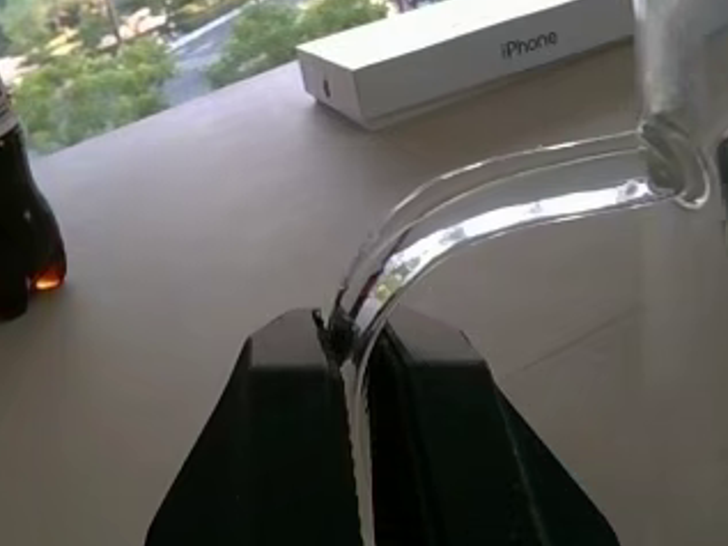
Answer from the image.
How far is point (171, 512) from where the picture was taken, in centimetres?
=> 6.9 centimetres.
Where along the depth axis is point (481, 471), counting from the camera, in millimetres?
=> 70 millimetres.
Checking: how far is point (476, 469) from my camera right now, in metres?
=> 0.070 metres.
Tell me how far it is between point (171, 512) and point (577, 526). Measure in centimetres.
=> 3.0 centimetres.
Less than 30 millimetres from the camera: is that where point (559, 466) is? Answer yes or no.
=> No.
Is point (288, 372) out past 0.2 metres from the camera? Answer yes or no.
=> No.
